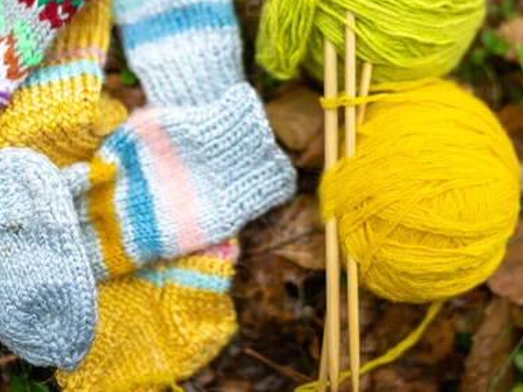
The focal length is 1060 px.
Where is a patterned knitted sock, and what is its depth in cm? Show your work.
Position in the image: (179, 180)
Endpoints: (83, 230), (272, 134)
Size in the image = √((272 - 83)² + (230 - 134)²) = 212 px
Actual size ≈ 9.6 cm
Distance from the camera = focal length · actual size / size in the image = 1060 · 9.6 / 212 = 48.0 cm
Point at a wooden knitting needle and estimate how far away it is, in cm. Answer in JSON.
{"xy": [366, 64], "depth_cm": 47.1}
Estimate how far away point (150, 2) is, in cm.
49.9
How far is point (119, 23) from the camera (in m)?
0.504
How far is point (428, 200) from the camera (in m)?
0.451
